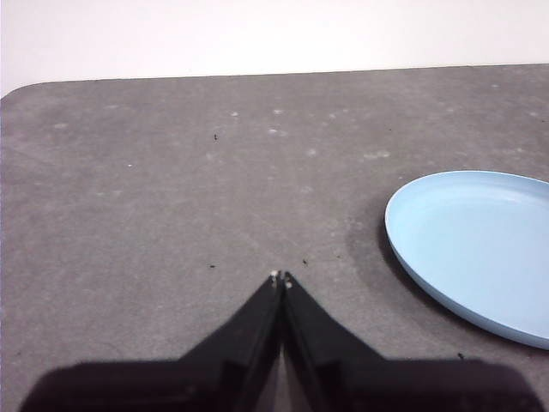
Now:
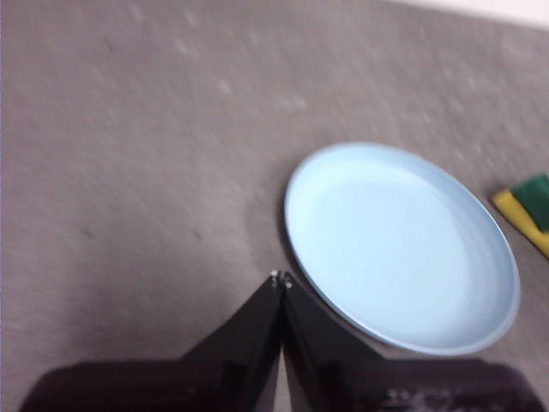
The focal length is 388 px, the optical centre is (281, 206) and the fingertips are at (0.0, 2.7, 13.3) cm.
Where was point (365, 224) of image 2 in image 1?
[477, 239]
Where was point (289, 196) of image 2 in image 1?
[388, 221]
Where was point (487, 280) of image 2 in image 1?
out of view
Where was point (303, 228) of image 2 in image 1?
[408, 248]
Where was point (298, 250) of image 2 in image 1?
[409, 264]
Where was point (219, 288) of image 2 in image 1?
[330, 303]
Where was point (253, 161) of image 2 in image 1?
[347, 202]
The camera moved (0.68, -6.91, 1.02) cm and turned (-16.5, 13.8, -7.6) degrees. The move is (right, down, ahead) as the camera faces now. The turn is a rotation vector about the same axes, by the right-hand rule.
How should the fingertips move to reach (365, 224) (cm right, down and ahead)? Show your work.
In image 1: (477, 239)
Lens distortion: small
Without the rotation = (477, 239) rotated by (16.5, -13.8, 7.6) degrees = (373, 146)
Parallax in y = 146 - 224 = -78 px
Pixels from centre = 146 - 206 = -60 px
Depth = (focal length * move down - pixels from centre * move ahead) / parallax = (388 * (-6.91) - (-60) * 1.02) / (-78) = (-2681.08 - (-61.2)) / (-78) = -2619.88 / (-78) = 33.6 cm
Right of the camera = (x - centre x) * depth / focal length = (365 - 281) * 33.6 / 388 = 7.3 cm
Down from the camera = (y - centre y) * depth / focal length = (224 - 206) * 33.6 / 388 = 1.6 cm
From the fingertips = (right, down, depth) - fingertips = (7.3, 1.6, 33.6) - (0.0, 2.7, 13.3) = (7.3, -1.1, 20.3) cm
Between the fingers? no
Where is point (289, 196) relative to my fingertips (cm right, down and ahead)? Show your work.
In image 1: (388, 221)
Lens distortion: small
Without the rotation = (388, 221) rotated by (16.5, -13.8, 7.6) degrees = (298, 116)
Parallax in y = 116 - 196 = -80 px
Pixels from centre = 116 - 206 = -90 px
Depth = (focal length * move down - pixels from centre * move ahead) / parallax = (388 * (-6.91) - (-90) * 1.02) / (-80) = (-2681.08 - (-91.8)) / (-80) = -2589.28 / (-80) = 32.4 cm
Right of the camera = (x - centre x) * depth / focal length = (289 - 281) * 32.4 / 388 = 0.7 cm
Down from the camera = (y - centre y) * depth / focal length = (196 - 206) * 32.4 / 388 = -0.8 cm
From the fingertips = (right, down, depth) - fingertips = (0.7, -0.8, 32.4) - (0.0, 2.7, 13.3) = (0.7, -3.5, 19.1) cm
Between the fingers? no
